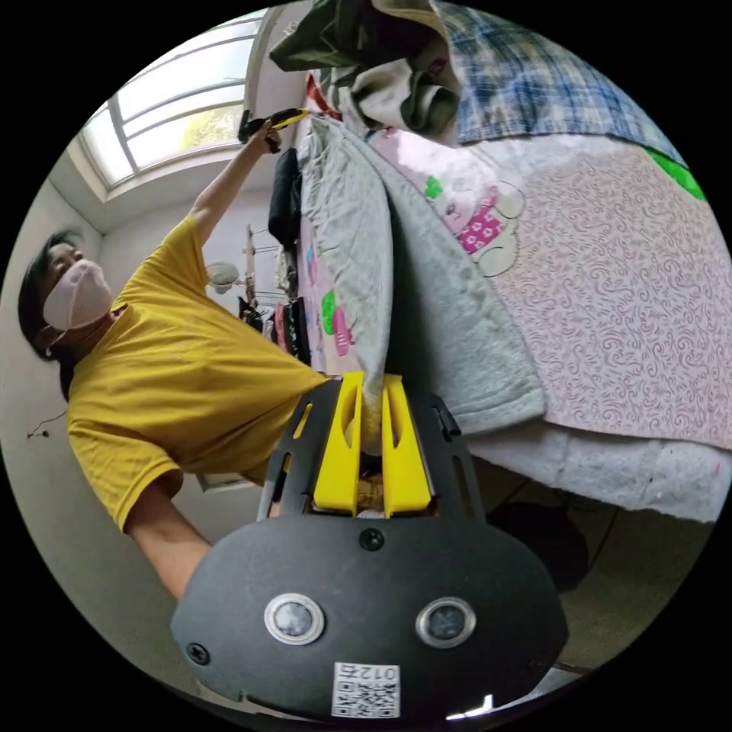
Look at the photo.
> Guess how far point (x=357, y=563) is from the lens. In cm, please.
About 3.9 cm
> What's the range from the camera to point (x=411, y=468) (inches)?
About 2.7 in
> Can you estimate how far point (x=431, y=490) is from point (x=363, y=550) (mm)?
About 30 mm
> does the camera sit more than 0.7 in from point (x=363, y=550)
Yes
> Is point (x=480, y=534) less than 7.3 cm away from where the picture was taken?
Yes
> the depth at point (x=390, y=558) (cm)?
About 4.0 cm
